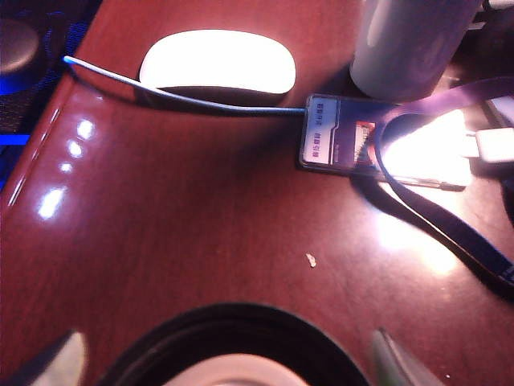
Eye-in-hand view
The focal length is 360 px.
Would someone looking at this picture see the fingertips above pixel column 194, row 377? yes
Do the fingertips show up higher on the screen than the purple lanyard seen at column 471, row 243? no
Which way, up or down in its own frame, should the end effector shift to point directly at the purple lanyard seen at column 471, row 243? down
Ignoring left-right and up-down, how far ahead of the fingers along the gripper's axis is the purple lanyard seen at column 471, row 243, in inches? 4in
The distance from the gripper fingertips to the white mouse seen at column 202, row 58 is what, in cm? 22cm
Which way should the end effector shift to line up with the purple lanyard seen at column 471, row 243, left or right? right
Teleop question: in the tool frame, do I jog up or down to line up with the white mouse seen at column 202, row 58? up
